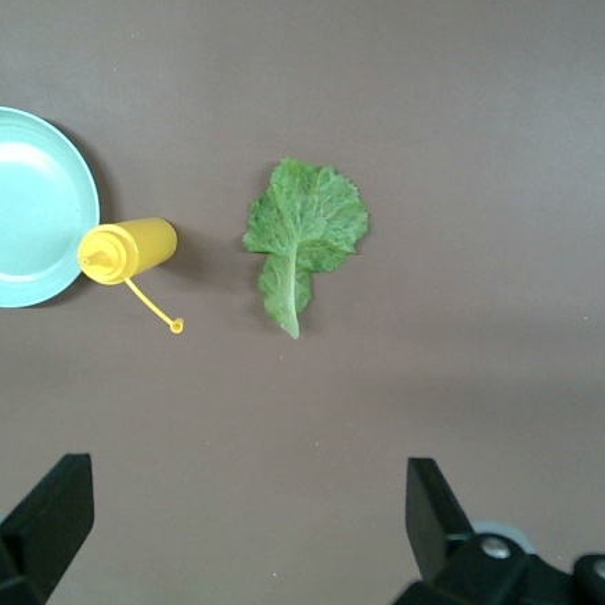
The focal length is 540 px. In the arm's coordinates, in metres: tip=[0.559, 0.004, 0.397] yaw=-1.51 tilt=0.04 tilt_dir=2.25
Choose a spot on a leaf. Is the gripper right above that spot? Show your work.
Leaf: pixel (309, 220)
Spot straight below the gripper: (286, 284)
Gap right in the picture ~ 0.023 m
Gap up in the picture ~ 0.062 m
Picture right, in the arm's axes = (cos(yaw), sin(yaw)) = (cos(-1.51), sin(-1.51)) = (0.061, -0.998)
Picture up, in the arm's axes = (-sin(yaw), cos(yaw)) = (0.998, 0.061)
Move = gap right * picture right + gap up * picture up = 0.023 * (0.061, -0.998) + 0.062 * (0.998, 0.061) = (0.063, -0.019) m
New position = tip + move = (0.559, 0.004) + (0.063, -0.019) = (0.622, -0.015) m
Length of the move = sqrt(0.063**2 + (-0.019)**2) = 0.066 m
Lined up (within 0.02 m)? 0.066 >= 0.02, so no
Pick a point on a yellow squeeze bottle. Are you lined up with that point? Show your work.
Yellow squeeze bottle: pixel (115, 252)
Spot straight below the gripper: (286, 284)
Gap right in the picture ~ -0.125 m
Gap up in the picture ~ 0.045 m
Picture right, in the arm's axes = (cos(yaw), sin(yaw)) = (cos(-1.51), sin(-1.51)) = (0.061, -0.998)
Picture up, in the arm's axes = (-sin(yaw), cos(yaw)) = (0.998, 0.061)
Move = gap right * picture right + gap up * picture up = -0.125 * (0.061, -0.998) + 0.045 * (0.998, 0.061) = (0.037, 0.127) m
New position = tip + move = (0.559, 0.004) + (0.037, 0.127) = (0.596, 0.131) m
Length of the move = sqrt(0.037**2 + 0.127**2) = 0.132 m
Lined up (within 0.02 m)? 0.132 >= 0.02, so no
